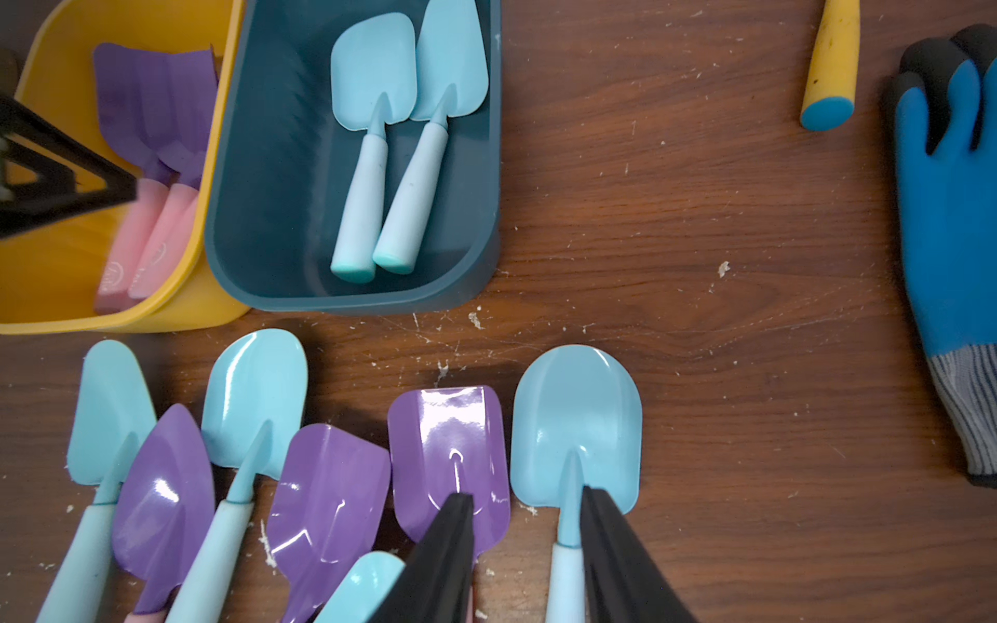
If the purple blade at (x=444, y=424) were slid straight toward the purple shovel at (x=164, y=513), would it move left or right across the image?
Left.
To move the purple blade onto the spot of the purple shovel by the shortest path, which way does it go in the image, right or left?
Left.
